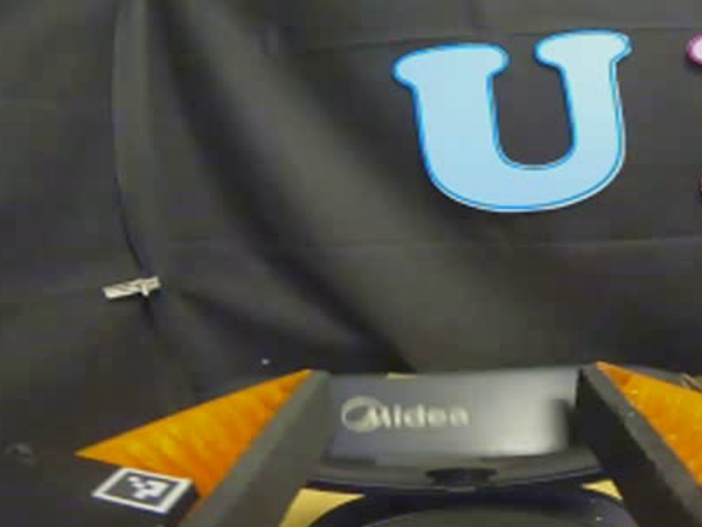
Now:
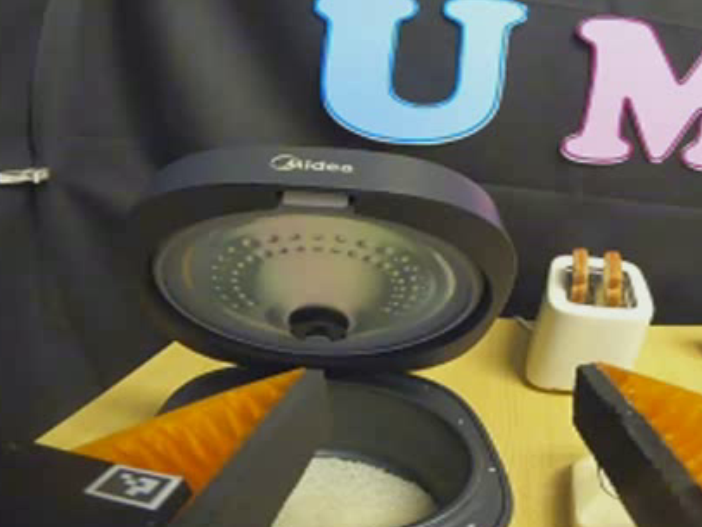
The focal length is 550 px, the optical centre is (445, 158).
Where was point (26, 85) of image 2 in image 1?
[111, 199]
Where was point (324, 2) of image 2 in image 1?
[403, 67]
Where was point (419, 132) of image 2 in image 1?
[545, 195]
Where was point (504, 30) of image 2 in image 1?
[609, 66]
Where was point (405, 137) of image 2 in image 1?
[531, 203]
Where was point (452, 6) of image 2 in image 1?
[544, 48]
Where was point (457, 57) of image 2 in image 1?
[565, 106]
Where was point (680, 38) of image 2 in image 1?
out of view
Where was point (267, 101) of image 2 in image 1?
[372, 183]
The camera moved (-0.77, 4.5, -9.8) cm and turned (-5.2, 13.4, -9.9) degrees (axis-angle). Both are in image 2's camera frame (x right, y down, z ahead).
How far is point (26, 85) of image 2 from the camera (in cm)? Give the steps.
Match in image 1: (111, 199)
Lens distortion: too large to triangulate
Estimated depth: about 78.5 cm
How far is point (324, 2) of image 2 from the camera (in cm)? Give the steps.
Match in image 1: (403, 67)
Lens distortion: too large to triangulate
Estimated depth: about 85.8 cm
